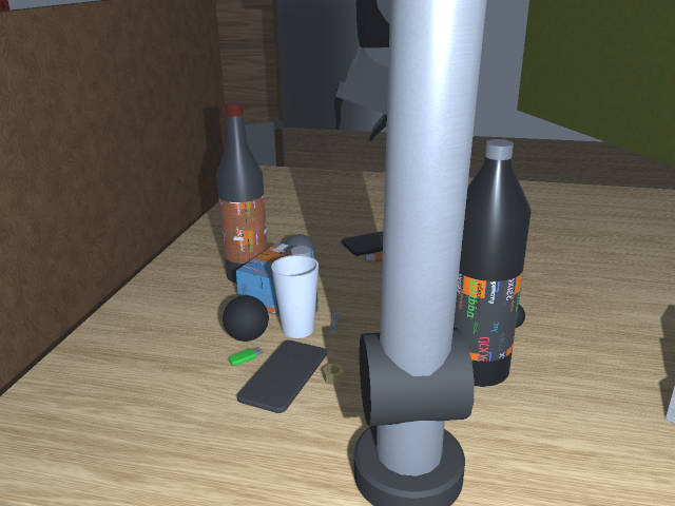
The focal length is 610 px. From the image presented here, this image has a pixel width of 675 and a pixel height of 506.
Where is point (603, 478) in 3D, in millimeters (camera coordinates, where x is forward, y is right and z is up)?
(652, 284, -240)

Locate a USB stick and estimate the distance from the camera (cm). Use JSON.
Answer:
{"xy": [245, 356], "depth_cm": 84.6}

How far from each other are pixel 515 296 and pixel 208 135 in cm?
102.1

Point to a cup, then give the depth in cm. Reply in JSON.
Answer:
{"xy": [295, 293], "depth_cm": 85.9}

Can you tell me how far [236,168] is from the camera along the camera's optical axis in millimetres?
972

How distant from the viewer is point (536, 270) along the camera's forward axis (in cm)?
108.6

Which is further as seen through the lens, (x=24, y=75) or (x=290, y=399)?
(x=24, y=75)

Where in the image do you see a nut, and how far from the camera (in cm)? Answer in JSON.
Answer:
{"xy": [332, 373], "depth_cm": 79.9}

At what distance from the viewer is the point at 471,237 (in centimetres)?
71.4

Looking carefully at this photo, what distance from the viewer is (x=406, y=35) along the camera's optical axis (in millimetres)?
425

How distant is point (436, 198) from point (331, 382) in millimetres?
398

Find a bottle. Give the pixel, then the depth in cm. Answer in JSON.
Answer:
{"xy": [492, 264], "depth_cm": 71.6}

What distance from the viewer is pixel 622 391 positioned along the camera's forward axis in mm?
781

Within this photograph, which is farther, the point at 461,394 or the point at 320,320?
the point at 320,320

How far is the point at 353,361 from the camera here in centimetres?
84.7

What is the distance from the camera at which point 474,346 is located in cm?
76.9

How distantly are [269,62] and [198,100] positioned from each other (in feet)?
4.098

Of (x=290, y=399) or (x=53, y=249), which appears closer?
(x=290, y=399)

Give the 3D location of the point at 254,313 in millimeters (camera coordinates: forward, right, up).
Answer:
(861, -117, -85)

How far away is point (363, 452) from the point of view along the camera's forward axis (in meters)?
0.641

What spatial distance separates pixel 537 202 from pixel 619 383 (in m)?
0.658
